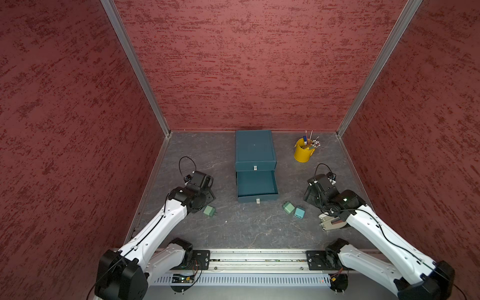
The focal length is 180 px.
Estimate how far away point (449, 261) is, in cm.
60.0
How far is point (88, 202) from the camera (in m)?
0.645
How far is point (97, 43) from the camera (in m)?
0.686
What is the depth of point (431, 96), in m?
0.657
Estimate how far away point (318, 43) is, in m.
0.833
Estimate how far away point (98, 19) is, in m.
0.692
